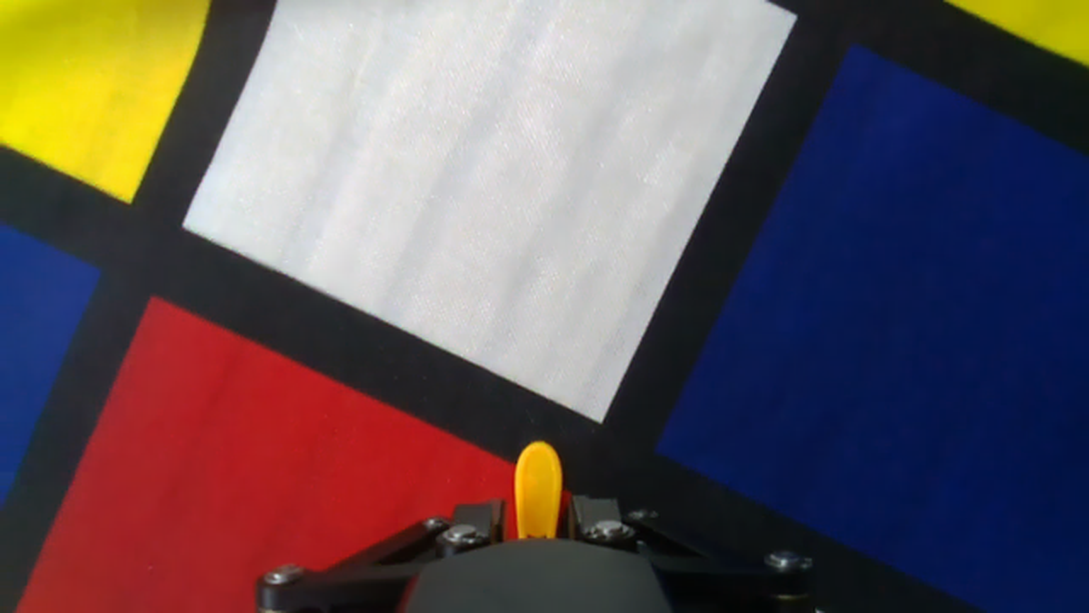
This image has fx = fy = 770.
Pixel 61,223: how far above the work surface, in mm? 0 millimeters
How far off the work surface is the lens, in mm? 276 millimeters
